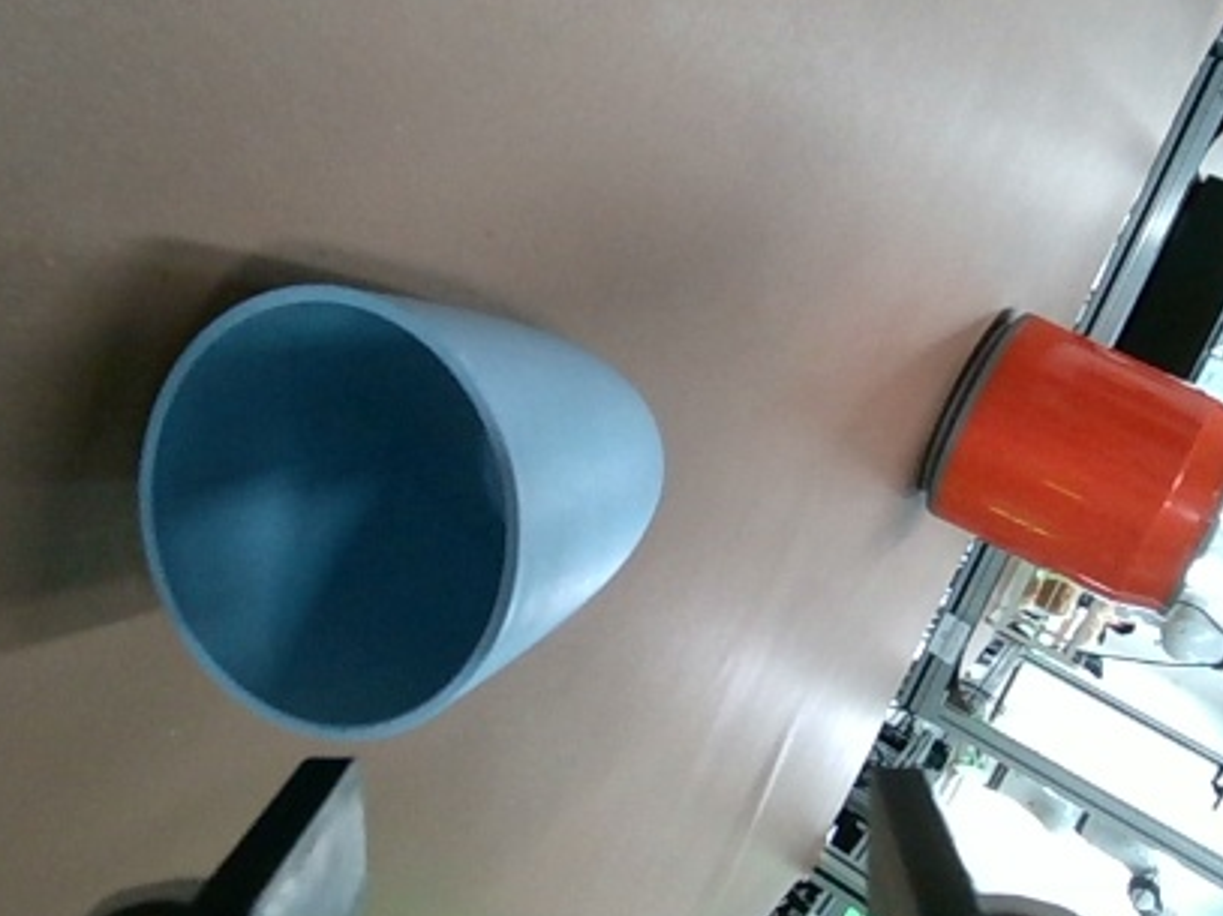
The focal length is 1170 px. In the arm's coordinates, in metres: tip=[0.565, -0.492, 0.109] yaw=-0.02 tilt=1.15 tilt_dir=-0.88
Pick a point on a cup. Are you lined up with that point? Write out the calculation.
Cup: at (338, 509)
Where the gripper would land if lowered straight down: (88, 496)
Error right in the image ≈ 0.042 m
Error up in the image ≈ -0.047 m
Image right, in the arm's axes = (cos(yaw), sin(yaw)) = (cos(-0.02), sin(-0.02)) = (1.000, -0.020)
Image up, in the arm's axes = (-sin(yaw), cos(yaw)) = (0.020, 1.000)
Move = error right × image right + error up × image up = 0.042 × (1.000, -0.020) + (-0.047) × (0.020, 1.000) = (0.041, -0.048) m
New position = tip + move = (0.565, -0.492) + (0.041, -0.048) = (0.606, -0.540) m
Distance to move = √(0.041² + (-0.048)²) = 0.063 m
Lined up (within 0.02 m)? 0.063 ≥ 0.02, so no
